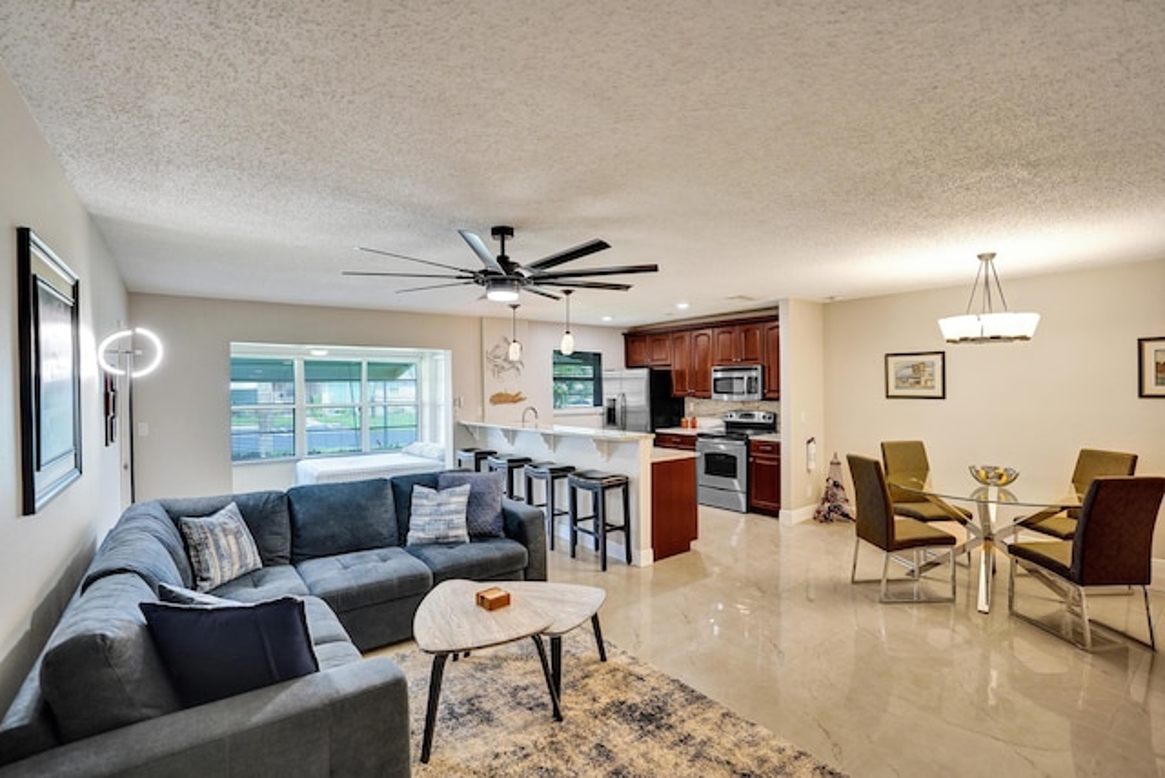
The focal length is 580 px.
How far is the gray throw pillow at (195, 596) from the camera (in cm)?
196.4
